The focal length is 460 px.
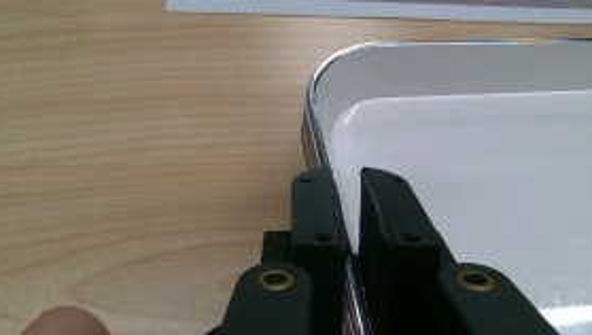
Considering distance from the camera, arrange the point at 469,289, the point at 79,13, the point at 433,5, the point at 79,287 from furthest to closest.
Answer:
the point at 433,5 > the point at 79,13 > the point at 79,287 > the point at 469,289

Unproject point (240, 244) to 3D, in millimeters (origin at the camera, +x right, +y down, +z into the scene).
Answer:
(-16, 23, 134)

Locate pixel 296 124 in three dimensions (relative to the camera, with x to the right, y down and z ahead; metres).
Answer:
(0.000, -0.016, 0.169)

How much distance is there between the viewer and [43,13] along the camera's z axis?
0.201 m

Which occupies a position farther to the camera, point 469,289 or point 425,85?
point 425,85

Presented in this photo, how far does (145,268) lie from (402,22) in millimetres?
163

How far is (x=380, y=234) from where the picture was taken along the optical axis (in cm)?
7.8

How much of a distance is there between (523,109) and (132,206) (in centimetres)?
14.9

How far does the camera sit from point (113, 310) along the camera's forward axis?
0.118 metres

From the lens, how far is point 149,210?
5.47 inches

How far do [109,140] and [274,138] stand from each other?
0.056m

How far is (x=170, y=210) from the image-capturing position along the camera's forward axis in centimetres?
14.0

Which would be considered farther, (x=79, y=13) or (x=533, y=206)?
(x=79, y=13)

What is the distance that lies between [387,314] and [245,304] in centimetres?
2.5

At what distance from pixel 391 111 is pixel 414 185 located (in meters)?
0.036

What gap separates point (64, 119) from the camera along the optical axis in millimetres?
161

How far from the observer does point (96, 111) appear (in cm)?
16.5

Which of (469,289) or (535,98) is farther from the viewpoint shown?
(535,98)

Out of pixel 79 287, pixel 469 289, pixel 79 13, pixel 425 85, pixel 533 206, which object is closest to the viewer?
pixel 469 289

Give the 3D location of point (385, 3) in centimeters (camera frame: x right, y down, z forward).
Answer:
(4.4, -8.2, 23.1)

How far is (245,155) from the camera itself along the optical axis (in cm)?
15.6

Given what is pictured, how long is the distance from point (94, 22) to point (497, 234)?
18.0cm

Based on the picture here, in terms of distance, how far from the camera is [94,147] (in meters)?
0.154
